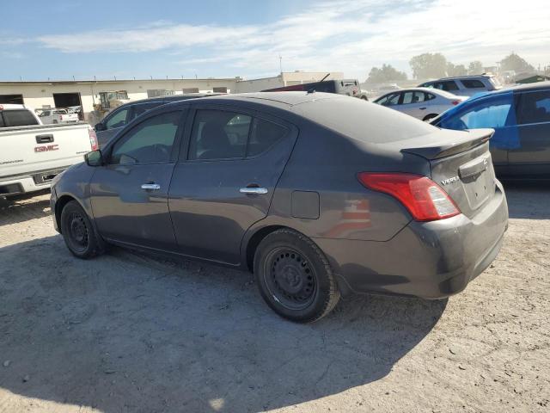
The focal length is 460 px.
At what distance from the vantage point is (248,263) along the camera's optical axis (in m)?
3.62

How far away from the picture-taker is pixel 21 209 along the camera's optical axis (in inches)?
318

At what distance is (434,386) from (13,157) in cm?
681

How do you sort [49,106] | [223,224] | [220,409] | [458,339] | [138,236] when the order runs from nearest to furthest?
[220,409] < [458,339] < [223,224] < [138,236] < [49,106]

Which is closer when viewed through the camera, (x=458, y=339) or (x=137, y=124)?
(x=458, y=339)

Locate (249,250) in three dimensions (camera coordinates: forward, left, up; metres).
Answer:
(3.57, 0.20, -0.35)

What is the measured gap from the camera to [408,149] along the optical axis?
9.38ft

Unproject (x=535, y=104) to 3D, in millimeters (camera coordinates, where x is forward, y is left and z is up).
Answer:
(6352, -3637, 1420)

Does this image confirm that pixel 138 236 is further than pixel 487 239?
Yes

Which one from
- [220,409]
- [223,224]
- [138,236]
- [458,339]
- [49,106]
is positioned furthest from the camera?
[49,106]

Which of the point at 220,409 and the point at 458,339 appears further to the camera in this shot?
the point at 458,339

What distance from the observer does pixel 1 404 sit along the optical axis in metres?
2.75

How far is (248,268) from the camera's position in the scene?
3.63m

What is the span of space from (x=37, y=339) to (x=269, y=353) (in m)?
1.82

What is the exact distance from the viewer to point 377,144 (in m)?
3.04

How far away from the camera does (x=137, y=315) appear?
3.74 m

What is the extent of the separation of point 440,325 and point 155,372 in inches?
77.2

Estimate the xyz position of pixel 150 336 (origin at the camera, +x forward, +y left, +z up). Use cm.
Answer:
(338, 92, -97)

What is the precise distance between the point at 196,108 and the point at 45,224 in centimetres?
422

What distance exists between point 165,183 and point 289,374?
2.00 meters

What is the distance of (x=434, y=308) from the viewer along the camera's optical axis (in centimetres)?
343

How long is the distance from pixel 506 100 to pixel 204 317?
5.41 meters

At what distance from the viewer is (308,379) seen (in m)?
2.75
